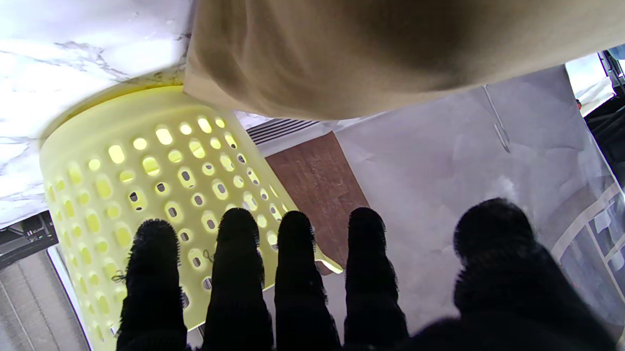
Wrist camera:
Give me the range from the camera to the spot at (94, 298).
1: 18.7 cm
2: 29.9 cm
-> 1
Give me the range from the camera to the spot at (148, 193).
1: 19.0 cm
2: 41.3 cm
-> 1
Give me the range from the camera to the spot at (68, 231).
1: 68.0 cm
2: 19.4 cm
3: 44.8 cm
4: 29.5 cm
-> 2
Give me the range from the camera to the spot at (108, 229).
1: 18.5 cm
2: 12.2 cm
-> 1
